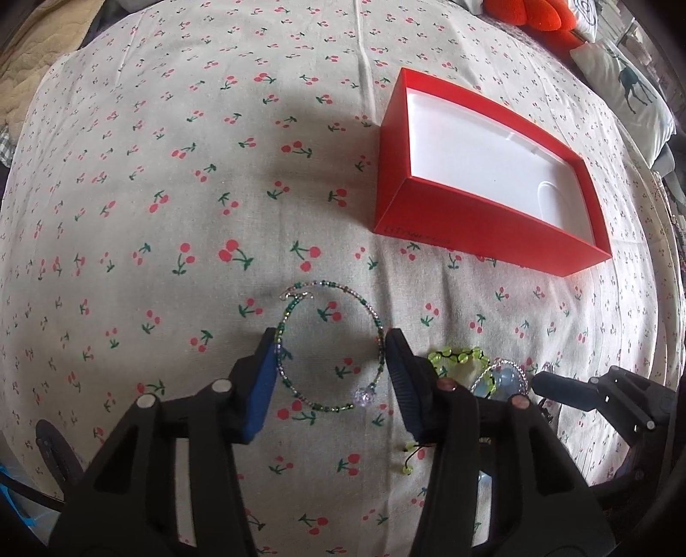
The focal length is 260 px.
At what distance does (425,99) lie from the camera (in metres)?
0.14

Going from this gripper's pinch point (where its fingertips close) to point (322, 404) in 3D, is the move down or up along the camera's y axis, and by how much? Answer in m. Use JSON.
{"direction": "down", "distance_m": 0.032}

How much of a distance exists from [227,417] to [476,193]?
0.499 feet

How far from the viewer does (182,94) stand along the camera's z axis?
0.529 feet

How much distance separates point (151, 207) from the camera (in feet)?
0.44

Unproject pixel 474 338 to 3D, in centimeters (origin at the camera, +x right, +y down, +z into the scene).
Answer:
(8.6, 4.1, 13.9)

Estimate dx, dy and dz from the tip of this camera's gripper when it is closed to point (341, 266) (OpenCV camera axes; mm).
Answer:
(5, -37, 8)

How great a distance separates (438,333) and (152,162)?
0.716ft

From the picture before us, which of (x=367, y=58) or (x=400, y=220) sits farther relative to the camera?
(x=367, y=58)

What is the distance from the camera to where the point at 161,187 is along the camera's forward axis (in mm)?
138

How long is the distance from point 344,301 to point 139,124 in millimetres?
220

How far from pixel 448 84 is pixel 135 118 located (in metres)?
0.25

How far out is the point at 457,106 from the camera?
0.451 feet

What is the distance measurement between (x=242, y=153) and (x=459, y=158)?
13.2 cm

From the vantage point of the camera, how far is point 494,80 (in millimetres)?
215

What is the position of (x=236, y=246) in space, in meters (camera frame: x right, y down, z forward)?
(-0.050, -0.012, 0.131)

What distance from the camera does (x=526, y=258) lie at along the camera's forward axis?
144 mm

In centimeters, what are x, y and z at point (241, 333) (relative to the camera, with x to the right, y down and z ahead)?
(-4.4, 3.1, 12.3)

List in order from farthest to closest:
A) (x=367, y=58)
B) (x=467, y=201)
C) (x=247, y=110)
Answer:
(x=367, y=58) > (x=247, y=110) > (x=467, y=201)

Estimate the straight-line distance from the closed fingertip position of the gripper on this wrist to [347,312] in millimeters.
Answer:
15

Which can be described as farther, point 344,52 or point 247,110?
point 344,52

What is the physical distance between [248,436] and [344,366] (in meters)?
0.07

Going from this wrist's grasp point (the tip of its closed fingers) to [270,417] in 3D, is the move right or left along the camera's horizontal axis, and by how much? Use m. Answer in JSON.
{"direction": "left", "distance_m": 0.030}

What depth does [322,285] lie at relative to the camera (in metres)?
0.13

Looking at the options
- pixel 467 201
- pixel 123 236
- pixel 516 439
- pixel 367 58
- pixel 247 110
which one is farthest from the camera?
pixel 367 58

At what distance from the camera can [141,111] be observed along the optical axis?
0.16 meters

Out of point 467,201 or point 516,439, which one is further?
point 467,201
